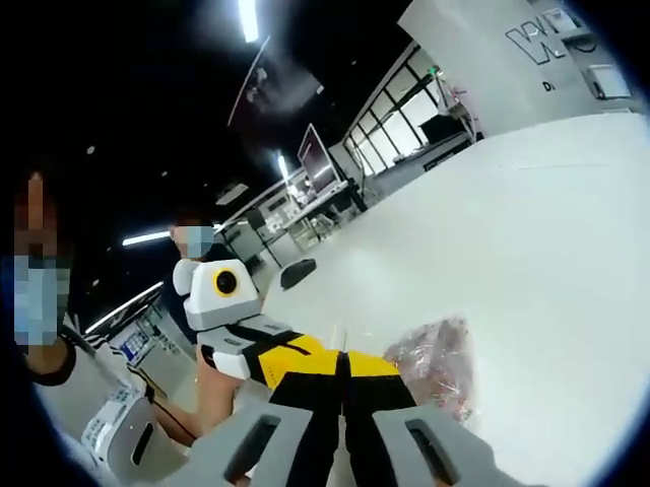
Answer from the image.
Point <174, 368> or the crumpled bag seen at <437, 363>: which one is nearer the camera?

The crumpled bag seen at <437, 363> is the nearer one.

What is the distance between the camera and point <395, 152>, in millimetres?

The depth is 4570 millimetres.

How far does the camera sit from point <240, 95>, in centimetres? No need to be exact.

70 centimetres, roughly.

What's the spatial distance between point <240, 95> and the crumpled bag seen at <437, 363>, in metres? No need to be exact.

Looks like 1.10 metres.

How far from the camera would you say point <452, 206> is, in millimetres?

The depth is 338 millimetres.

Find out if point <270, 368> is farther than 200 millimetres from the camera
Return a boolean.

False

